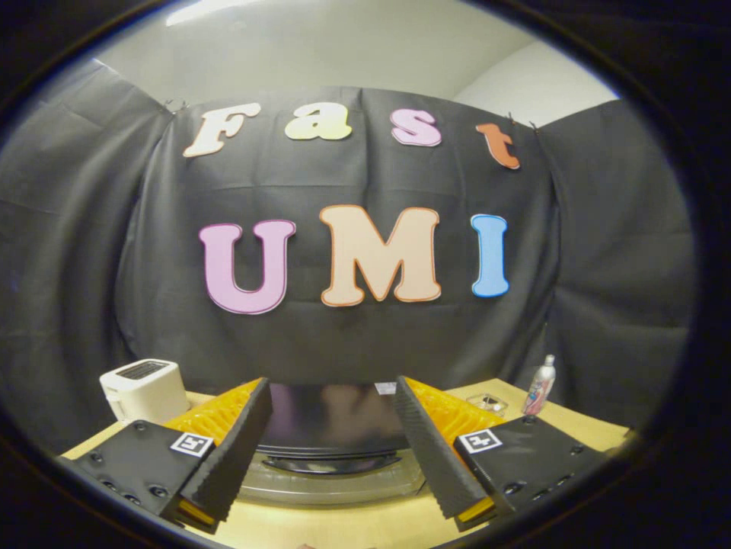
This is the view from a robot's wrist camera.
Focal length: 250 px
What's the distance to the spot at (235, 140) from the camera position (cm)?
66.5 centimetres
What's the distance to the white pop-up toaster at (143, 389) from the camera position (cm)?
28.9 centimetres
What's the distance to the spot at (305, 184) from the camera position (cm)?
70.0 centimetres
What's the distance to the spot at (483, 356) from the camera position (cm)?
78.3 centimetres
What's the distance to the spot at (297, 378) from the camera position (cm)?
67.1 centimetres
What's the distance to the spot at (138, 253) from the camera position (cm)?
57.2 centimetres
